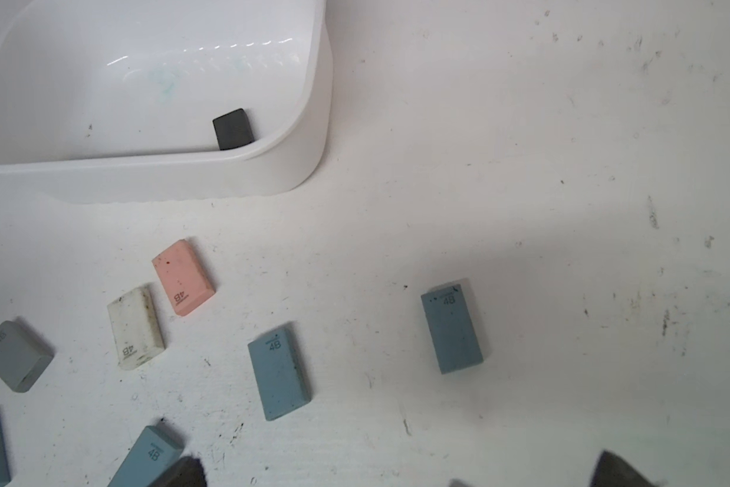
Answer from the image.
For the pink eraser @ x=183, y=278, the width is 2.8 cm.
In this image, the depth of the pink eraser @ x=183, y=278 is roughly 26.3 cm.
